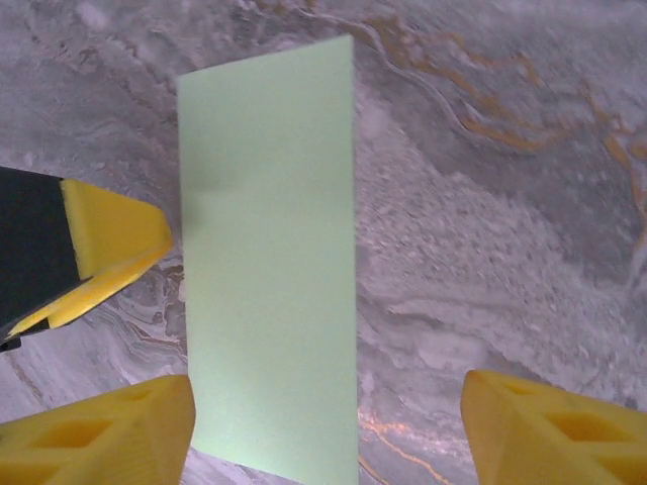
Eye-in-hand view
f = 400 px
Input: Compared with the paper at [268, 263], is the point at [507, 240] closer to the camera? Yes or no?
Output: yes
